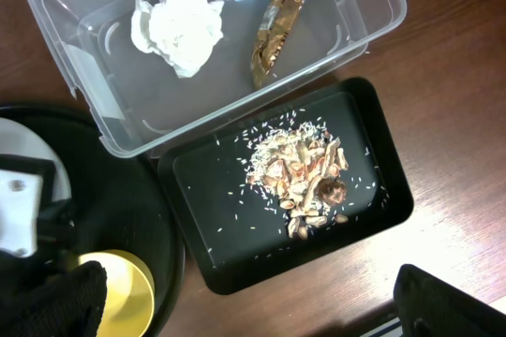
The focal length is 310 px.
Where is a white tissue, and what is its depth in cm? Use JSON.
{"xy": [177, 26], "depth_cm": 31.6}
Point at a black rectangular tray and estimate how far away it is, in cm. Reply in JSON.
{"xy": [244, 248], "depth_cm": 39.8}
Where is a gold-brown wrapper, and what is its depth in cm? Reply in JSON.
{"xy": [275, 29], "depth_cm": 35.4}
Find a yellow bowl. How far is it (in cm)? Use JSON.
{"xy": [129, 308], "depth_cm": 38.7}
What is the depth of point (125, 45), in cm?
37.2
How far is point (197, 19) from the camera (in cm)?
31.5
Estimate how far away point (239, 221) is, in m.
0.395
